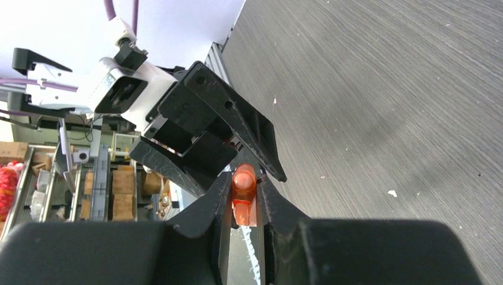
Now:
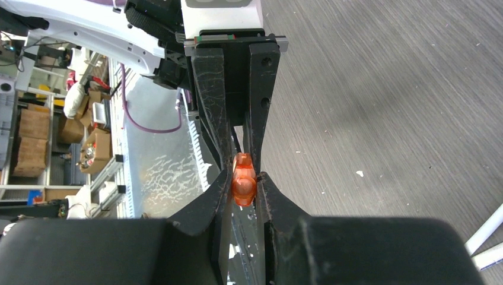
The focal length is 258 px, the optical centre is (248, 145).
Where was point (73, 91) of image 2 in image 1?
hidden
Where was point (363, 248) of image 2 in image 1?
on the gripper
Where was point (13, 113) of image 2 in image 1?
[107, 175]
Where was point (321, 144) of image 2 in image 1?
[344, 165]
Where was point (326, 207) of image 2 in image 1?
hidden
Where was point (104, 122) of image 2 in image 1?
hidden
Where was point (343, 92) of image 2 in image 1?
[357, 103]
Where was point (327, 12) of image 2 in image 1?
[328, 25]
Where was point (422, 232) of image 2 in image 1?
on the gripper
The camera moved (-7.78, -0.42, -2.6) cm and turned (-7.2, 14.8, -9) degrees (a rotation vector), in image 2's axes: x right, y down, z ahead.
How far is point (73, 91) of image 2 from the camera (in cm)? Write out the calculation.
Same point in image 1: hidden, so can't triangulate
Estimated depth ≈ 302.1 cm
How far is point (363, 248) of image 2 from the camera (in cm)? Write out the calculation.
Same point in image 1: it moves with the camera, so can't triangulate
Estimated depth ≈ 3.2 cm
